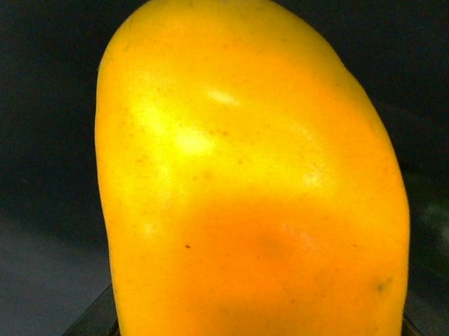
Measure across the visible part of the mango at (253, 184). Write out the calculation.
Physical span ≈ 5.8 cm
Edges: (99, 184), (402, 184)
Apparent span = 402 - 99 = 303 px
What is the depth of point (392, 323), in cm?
6.4
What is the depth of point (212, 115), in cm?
5.7
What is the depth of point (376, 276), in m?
0.061
